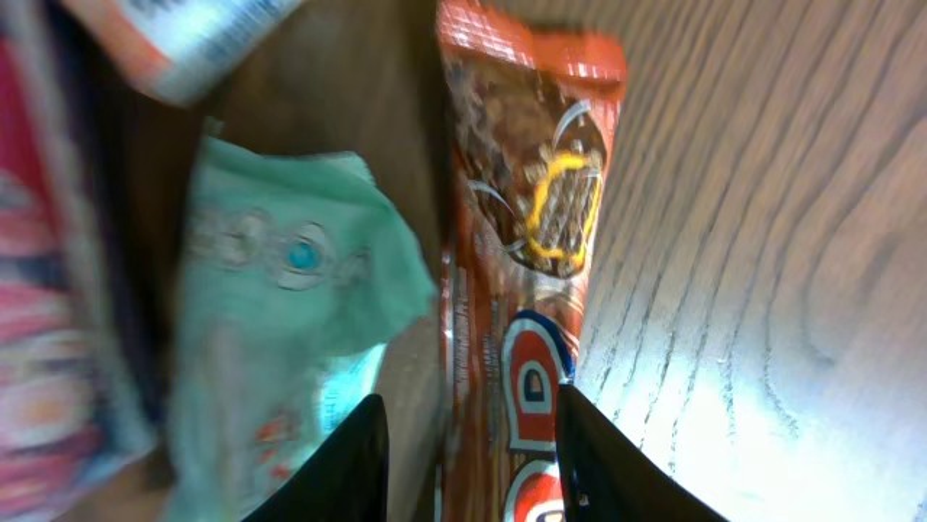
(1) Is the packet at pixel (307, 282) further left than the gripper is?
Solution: Yes.
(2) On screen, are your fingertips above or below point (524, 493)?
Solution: Above.
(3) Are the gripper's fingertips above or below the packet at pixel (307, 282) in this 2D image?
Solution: Below.
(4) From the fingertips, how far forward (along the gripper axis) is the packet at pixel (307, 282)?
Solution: 0.014 m.
